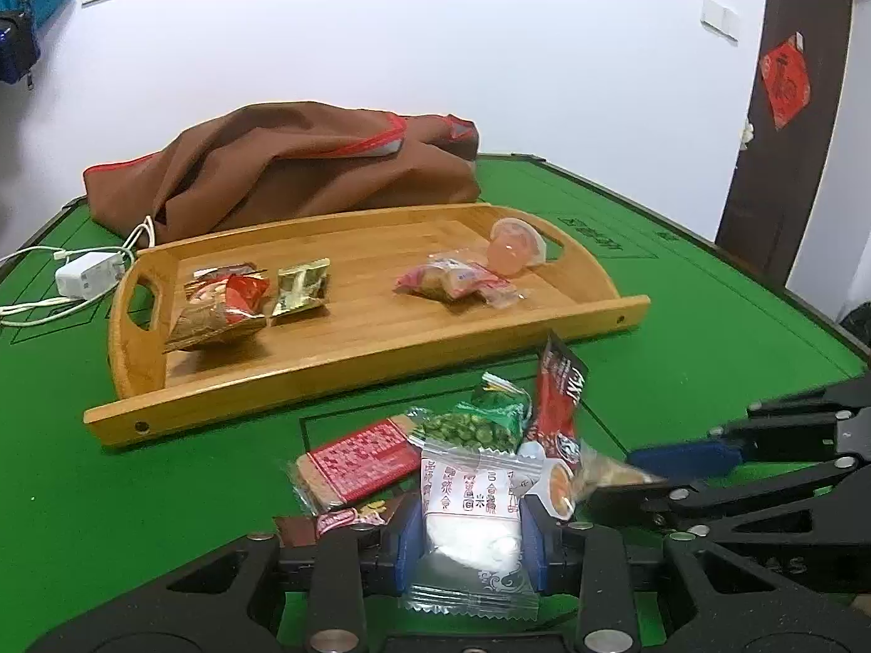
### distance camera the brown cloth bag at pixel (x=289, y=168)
It's 39.5 cm away.

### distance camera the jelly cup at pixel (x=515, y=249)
It's 37.9 cm away.

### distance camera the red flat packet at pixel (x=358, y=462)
It's 21.1 cm away.

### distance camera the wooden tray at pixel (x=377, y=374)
It's 25.9 cm away.

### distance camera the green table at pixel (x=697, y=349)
It's 35.2 cm away.

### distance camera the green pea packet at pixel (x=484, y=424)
It's 21.7 cm away.

